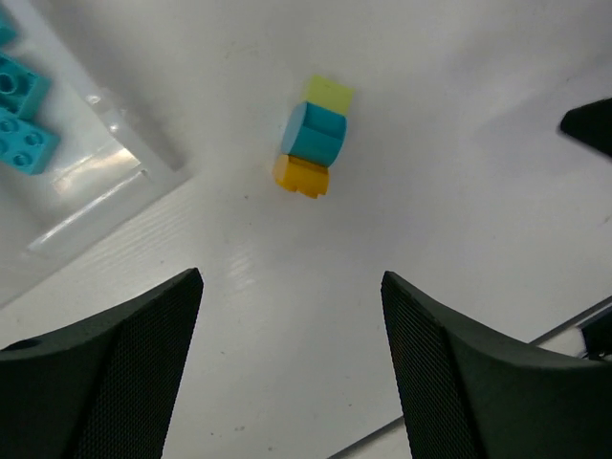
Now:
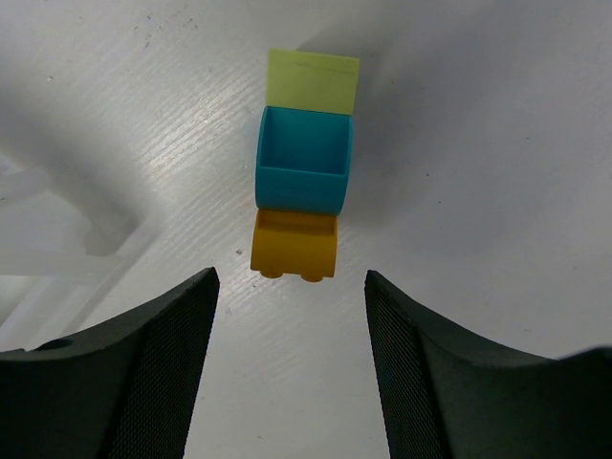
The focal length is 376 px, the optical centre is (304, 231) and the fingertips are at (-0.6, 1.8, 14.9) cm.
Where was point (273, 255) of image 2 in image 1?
[295, 178]
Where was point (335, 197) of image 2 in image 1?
[332, 154]
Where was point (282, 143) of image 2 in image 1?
[312, 121]
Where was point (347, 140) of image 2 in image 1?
[343, 127]
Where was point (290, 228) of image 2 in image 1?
[304, 166]
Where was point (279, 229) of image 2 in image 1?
[300, 165]
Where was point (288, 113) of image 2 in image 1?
[316, 107]
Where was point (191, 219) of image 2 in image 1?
[221, 169]
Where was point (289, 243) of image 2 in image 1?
[303, 173]
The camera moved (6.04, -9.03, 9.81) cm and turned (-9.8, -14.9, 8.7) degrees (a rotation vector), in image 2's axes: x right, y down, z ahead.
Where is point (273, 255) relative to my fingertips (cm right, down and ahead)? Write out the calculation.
Same point in image 1: (295, 178)
Lens distortion: small
Corrected for the turn = (295, 178) rotated by (9.8, 14.9, -8.7) degrees = (382, 102)
Disparity in y = 102 - 255 = -153 px
Pixels from centre = 102 - 231 = -129 px
Depth = (focal length × move down - pixels from centre × move ahead) / disparity = (376 × (-9.03) - (-129) × 9.81) / (-153) = (-3395.28 - (-1265.49)) / (-153) = -2129.79 / (-153) = 13.9 cm
Right of the camera = (x - centre x) × depth / focal length = (273 - 304) × 13.9 / 376 = -1.1 cm
Down from the camera = (y - centre y) × depth / focal length = (255 - 231) × 13.9 / 376 = 0.9 cm
From the fingertips = (right, down, depth) - fingertips = (-1.1, 0.9, 13.9) - (-0.6, 1.8, 14.9) = (-0.5, -0.9, -1.0) cm
Would the fingertips close on that exact spot? maybe
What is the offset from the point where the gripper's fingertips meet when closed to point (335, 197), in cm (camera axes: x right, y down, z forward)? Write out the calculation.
Same point in image 1: (332, 154)
Lens distortion: small
Corrected for the turn = (332, 154) rotated by (9.8, 14.9, -8.7) degrees = (420, 66)
Disparity in y = 66 - 197 = -131 px
Pixels from centre = 66 - 231 = -165 px
Depth = (focal length × move down - pixels from centre × move ahead) / disparity = (376 × (-9.03) - (-165) × 9.81) / (-131) = (-3395.28 - (-1618.65)) / (-131) = -1776.63 / (-131) = 13.6 cm
Right of the camera = (x - centre x) × depth / focal length = (335 - 304) × 13.6 / 376 = 1.1 cm
Down from the camera = (y - centre y) × depth / focal length = (197 - 231) × 13.6 / 376 = -1.2 cm
From the fingertips = (right, down, depth) - fingertips = (1.1, -1.2, 13.6) - (-0.6, 1.8, 14.9) = (1.7, -3.0, -1.3) cm
Would the fingertips close on that exact spot? no
